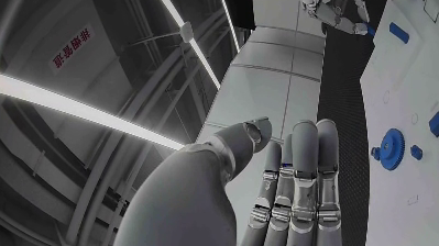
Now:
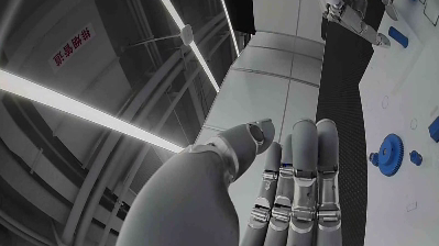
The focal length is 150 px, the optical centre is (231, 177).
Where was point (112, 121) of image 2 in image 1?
[114, 120]
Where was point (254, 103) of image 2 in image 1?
[255, 99]
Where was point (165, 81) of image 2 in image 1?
[166, 79]
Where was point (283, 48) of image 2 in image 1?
[283, 43]
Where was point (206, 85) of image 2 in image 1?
[206, 81]
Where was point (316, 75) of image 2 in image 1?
[317, 69]
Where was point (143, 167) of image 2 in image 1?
[145, 166]
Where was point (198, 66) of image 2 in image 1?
[198, 63]
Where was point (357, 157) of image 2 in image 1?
[359, 152]
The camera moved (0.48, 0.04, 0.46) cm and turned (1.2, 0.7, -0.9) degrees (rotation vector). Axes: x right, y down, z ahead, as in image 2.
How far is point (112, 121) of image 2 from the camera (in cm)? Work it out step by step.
In image 1: (114, 120)
Lens distortion: too large to triangulate
Estimated depth ≈ 123.2 cm
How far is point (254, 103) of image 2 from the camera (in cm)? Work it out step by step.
In image 1: (255, 99)
Lens distortion: too large to triangulate
Estimated depth ≈ 167.8 cm
